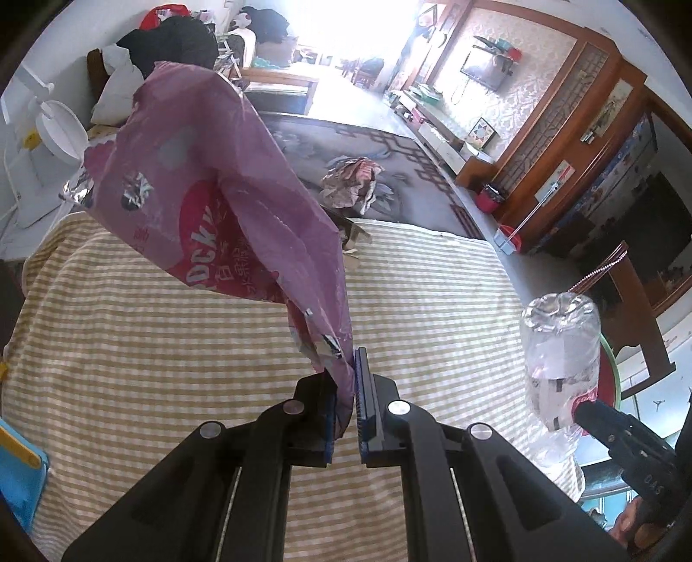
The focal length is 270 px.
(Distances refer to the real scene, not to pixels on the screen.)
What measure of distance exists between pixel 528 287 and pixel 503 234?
1.571ft

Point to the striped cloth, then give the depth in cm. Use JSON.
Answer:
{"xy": [152, 346], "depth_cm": 16.1}

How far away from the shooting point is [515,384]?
0.831ft

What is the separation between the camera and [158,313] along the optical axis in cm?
17.6

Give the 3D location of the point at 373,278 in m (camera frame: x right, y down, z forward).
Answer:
(0.028, -0.014, 0.268)

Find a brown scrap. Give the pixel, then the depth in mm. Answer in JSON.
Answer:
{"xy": [353, 238], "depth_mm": 287}

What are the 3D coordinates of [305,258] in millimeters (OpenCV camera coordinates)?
(-12, -10, 79)

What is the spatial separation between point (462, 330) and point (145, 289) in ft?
1.03

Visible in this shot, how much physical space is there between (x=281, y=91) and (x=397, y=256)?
181.7cm

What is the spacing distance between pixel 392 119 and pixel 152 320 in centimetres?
367.3

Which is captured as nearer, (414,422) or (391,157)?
(414,422)

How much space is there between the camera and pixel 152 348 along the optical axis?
0.527 ft

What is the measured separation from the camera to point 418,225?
34.8cm

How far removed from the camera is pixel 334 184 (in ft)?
1.00

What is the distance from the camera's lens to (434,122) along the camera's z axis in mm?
2466

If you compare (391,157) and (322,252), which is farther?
(391,157)

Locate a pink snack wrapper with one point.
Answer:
(216, 208)

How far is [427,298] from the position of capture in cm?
27.8

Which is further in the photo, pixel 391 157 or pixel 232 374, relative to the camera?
pixel 391 157

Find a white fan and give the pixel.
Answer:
(56, 130)

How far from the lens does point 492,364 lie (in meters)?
0.26
